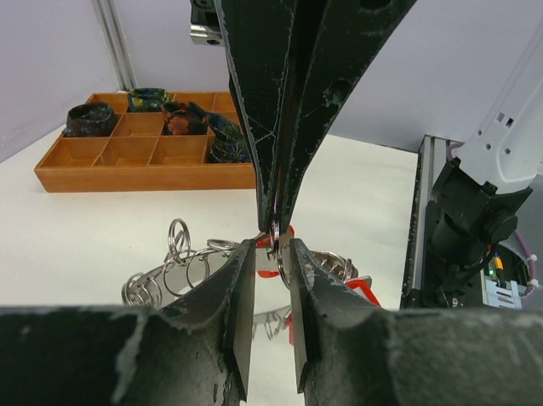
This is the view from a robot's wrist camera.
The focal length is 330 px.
### Find out if the surface at 351,41 is farther than 40 millimeters from the camera
Format: JSON
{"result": true}

### Estimate how far from the lens the surface at 325,132 is. Give it in mm. Format: JSON
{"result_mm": 118}

### How much distance separates the camera from the surface at 145,182? Give it in mm. Format: JSON
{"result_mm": 531}

### which is deeper the surface at 471,129 or the surface at 431,202
Format: JSON
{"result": "surface at 471,129"}

### Between the surface at 157,25 and the surface at 182,188, which is at greater depth? Format: JSON
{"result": "surface at 157,25"}

### In the actual world, the surface at 351,41 is how far from the surface at 471,129? Give it in mm. Format: JSON
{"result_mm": 667}

